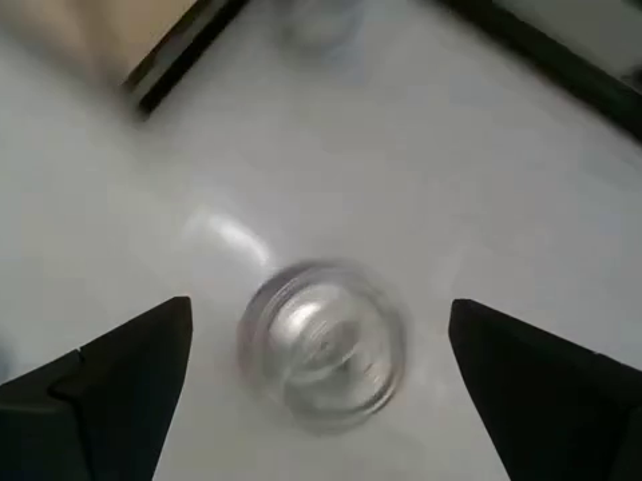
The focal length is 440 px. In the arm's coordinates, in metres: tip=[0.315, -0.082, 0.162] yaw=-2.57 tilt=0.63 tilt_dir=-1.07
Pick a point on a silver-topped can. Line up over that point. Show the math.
Silver-topped can: pixel (321, 341)
Spot straight below the gripper: (287, 341)
Offset right in the image ≈ 0.020 m
Offset up in the image ≈ 0.000 m
Image right, in the arm's axes = (cos(yaw), sin(yaw)) = (cos(-2.57), sin(-2.57)) = (-0.841, -0.541)
Image up, in the arm's axes = (-sin(yaw), cos(yaw)) = (0.541, -0.841)
Move = offset right · image right + offset up · image up = 0.020 · (-0.841, -0.541) + 0.000 · (0.541, -0.841) = (-0.017, -0.011) m
Target = tip + move = (0.315, -0.082) + (-0.017, -0.011) = (0.298, -0.093) m
Distance to move = √((-0.017)² + (-0.011)²) = 0.02025 m
Lined up already (within 0.02 m)? 0.02025 ≥ 0.02, so no
